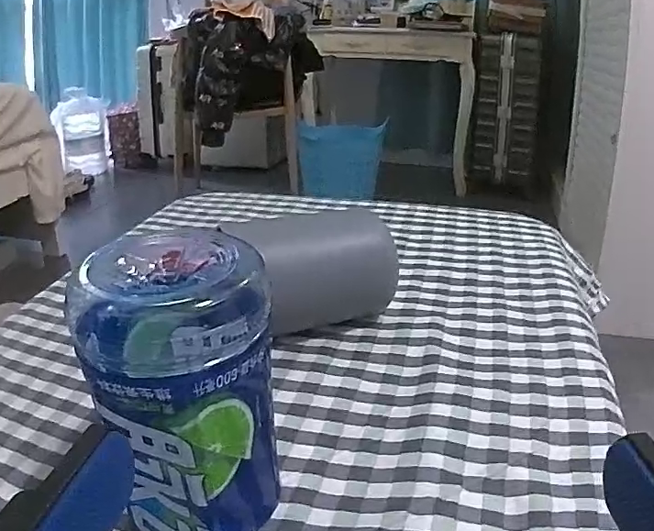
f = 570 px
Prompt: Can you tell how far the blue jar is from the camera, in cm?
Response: Approx. 16.1 centimeters.

